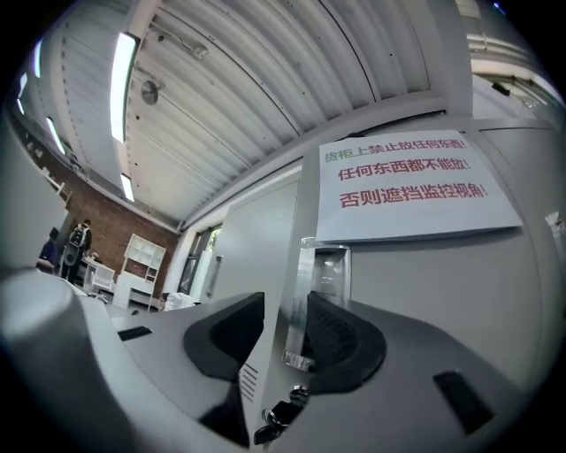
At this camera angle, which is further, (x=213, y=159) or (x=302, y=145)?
(x=213, y=159)

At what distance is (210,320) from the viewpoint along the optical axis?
5.8cm

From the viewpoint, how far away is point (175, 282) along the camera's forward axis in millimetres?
2710

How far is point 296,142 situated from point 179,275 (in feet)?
12.615

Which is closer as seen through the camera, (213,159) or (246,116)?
(246,116)

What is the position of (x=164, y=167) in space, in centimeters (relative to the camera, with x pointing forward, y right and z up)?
(164.9, -195.7, 99.5)

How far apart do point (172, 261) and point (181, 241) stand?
2.221 feet

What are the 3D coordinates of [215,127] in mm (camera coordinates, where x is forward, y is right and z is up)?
(1106, -703, 1042)

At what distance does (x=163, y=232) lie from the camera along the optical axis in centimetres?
323.7

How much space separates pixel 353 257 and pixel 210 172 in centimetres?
212.3

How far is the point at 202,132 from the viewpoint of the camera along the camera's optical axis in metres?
1.148

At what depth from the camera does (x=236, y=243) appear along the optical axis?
293mm

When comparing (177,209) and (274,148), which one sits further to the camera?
(177,209)

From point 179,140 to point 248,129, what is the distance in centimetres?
95.8

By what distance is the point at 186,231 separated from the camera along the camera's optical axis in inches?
130.90

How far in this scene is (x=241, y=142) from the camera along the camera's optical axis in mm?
1267

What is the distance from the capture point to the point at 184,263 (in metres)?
2.981
